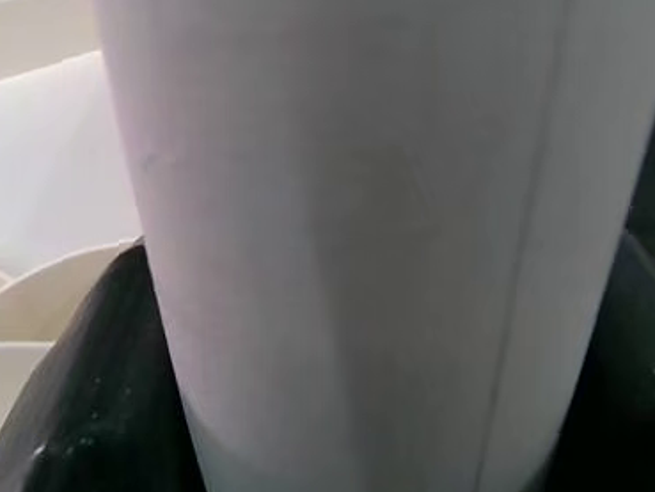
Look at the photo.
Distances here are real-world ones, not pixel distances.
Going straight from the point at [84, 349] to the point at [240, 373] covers 1.7 centimeters.
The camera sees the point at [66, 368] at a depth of 6.2 centimeters.
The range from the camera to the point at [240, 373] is 5.5 centimeters.
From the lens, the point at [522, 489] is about 6.4 centimeters away.
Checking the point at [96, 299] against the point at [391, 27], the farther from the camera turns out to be the point at [96, 299].
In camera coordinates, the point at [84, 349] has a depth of 6.3 centimeters.
